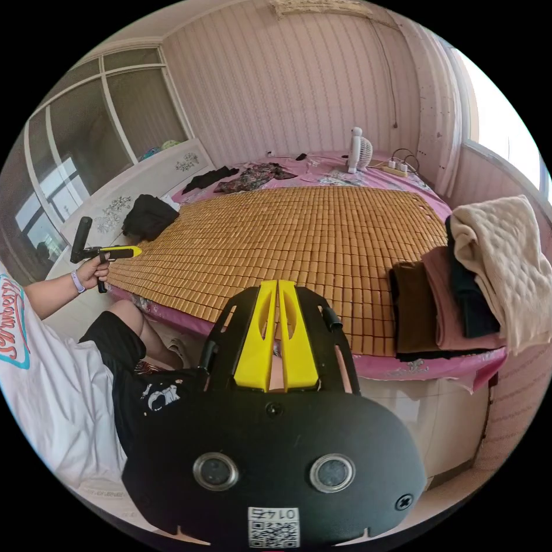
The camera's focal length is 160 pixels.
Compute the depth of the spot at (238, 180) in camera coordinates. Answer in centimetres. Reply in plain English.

The spot at (238, 180) lies at roughly 103.9 cm from the camera.

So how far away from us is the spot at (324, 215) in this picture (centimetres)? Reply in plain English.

The spot at (324, 215) sits 64.7 cm from the camera.

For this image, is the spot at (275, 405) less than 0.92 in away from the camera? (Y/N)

N

